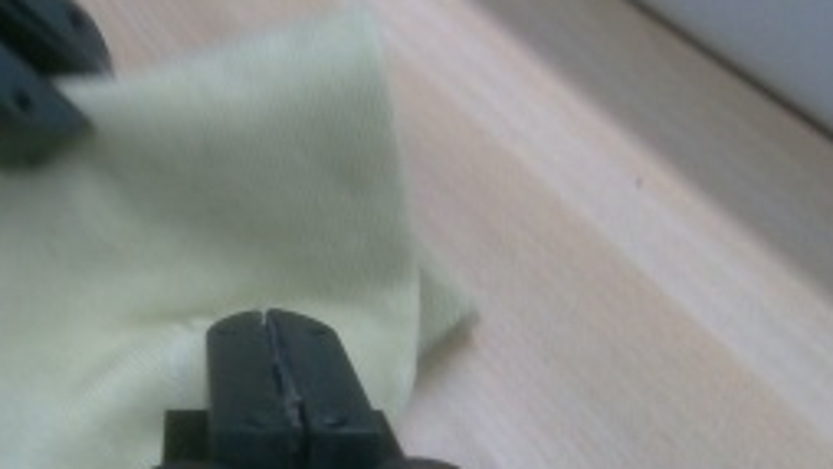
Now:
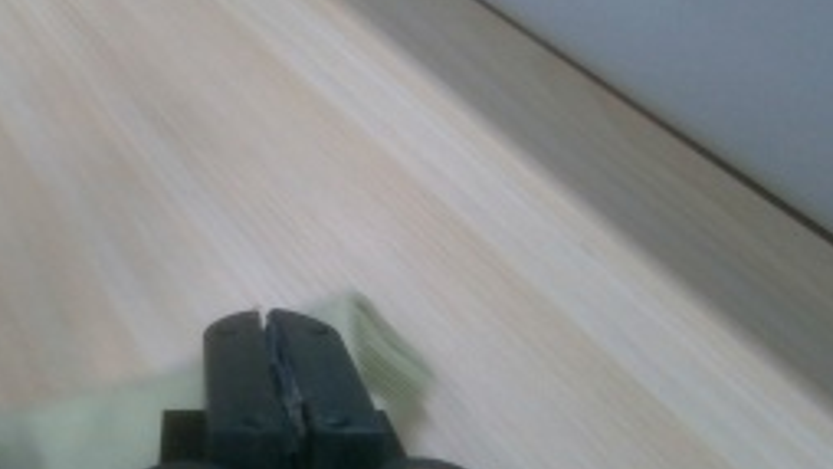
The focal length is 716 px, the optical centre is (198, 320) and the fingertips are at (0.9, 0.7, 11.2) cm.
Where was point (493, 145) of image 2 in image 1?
[541, 77]
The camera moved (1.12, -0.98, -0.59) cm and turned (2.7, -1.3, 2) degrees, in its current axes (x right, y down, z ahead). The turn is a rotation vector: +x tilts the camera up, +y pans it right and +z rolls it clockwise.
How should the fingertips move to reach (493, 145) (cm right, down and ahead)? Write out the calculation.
Same point in image 1: (541, 77)
Lens distortion: small
Corrected for the turn = (541, 77) rotated by (-2.7, 1.3, -2) degrees = (548, 100)
Disparity in x = 548 - 493 = 55 px
Pixels from centre = 548 - 198 = 350 px
Depth = (focal length · move right - pixels from centre · move ahead) / disparity = (716 · 1.12 - 350 · (-0.59)) / 55 = (801.92 - (-206.5)) / 55 = 1008.42 / 55 = 18.3 cm
Right of the camera = (x - centre x) · depth / focal length = (493 - 198) · 18.3 / 716 = 7.5 cm
Down from the camera = (y - centre y) · depth / focal length = (145 - 320) · 18.3 / 716 = -4.5 cm
Offset = (right, down, depth) - fingertips = (7.5, -4.5, 18.3) - (0.9, 0.7, 11.2) = (6.6, -5.2, 7.1) cm
Between the fingers? no
